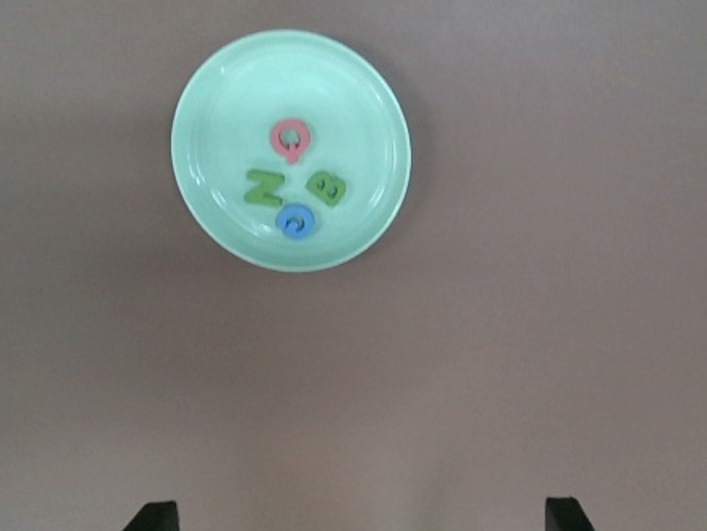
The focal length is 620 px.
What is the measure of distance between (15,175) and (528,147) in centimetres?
44.9

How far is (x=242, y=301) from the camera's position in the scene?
59.3 centimetres

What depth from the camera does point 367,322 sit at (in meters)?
0.594

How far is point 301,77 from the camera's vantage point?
0.519 metres

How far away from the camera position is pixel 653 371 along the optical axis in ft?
1.953

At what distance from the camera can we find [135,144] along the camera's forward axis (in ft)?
1.805

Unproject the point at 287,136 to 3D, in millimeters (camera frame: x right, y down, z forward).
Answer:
(-55, -109, 536)

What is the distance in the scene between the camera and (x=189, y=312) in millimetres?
600

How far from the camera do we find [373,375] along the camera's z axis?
61.2 cm

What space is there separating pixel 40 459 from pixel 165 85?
0.414 meters

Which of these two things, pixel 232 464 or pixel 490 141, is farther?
pixel 232 464

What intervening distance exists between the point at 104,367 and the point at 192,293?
0.402ft

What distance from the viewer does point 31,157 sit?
559 mm

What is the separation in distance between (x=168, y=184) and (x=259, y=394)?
0.221m

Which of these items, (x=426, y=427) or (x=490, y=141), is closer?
(x=490, y=141)

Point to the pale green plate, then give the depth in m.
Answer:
(221, 114), 0.533 m

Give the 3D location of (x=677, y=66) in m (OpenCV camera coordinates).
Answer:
(0.272, -0.167, 0.501)

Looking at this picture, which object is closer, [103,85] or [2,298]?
[103,85]
